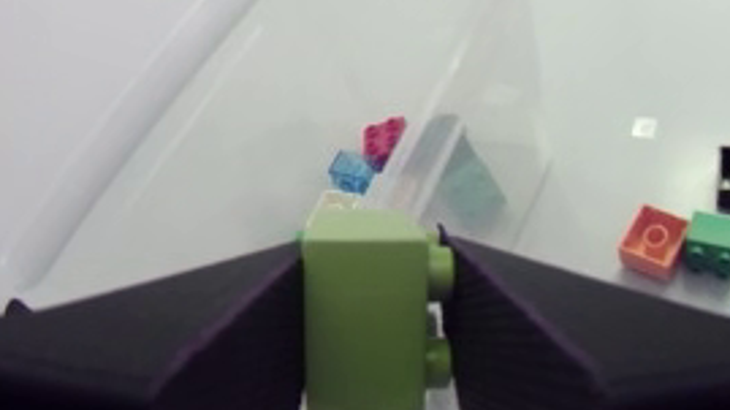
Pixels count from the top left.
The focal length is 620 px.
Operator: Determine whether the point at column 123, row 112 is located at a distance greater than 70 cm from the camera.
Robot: No.
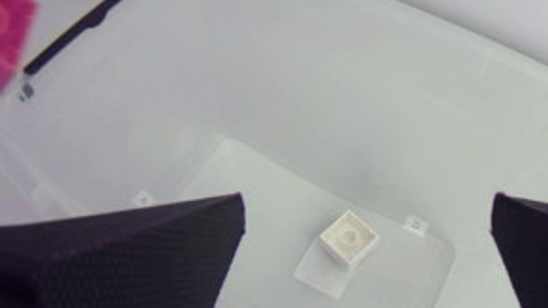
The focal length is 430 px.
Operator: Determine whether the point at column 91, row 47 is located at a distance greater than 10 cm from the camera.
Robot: Yes.
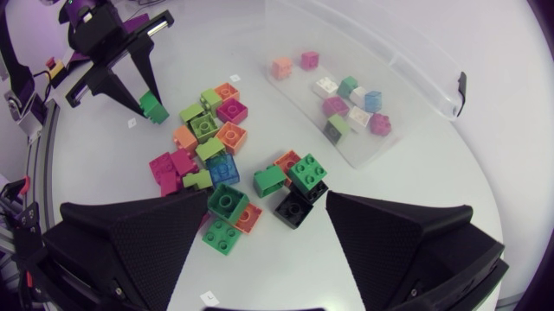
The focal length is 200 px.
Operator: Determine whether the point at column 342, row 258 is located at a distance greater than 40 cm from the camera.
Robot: No.
